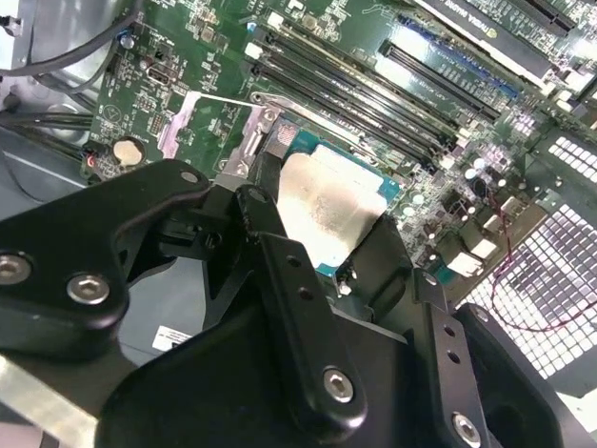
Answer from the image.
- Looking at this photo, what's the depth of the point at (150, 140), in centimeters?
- 27 cm.
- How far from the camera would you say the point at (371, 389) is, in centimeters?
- 7 cm.
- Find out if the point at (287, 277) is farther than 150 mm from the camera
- Nope.
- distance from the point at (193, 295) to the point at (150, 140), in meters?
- 0.12 m.
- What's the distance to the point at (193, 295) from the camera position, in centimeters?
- 26 cm.
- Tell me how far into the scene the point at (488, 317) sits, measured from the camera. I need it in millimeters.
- 112 mm.
